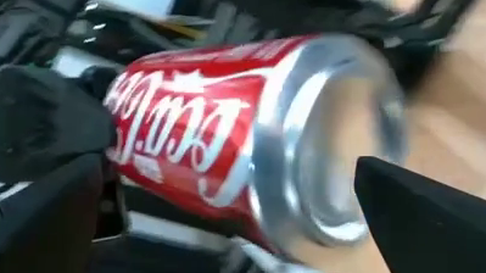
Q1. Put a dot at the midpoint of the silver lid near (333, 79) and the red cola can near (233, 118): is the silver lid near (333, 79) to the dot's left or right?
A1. right

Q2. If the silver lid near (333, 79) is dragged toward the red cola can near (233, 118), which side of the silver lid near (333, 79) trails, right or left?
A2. right

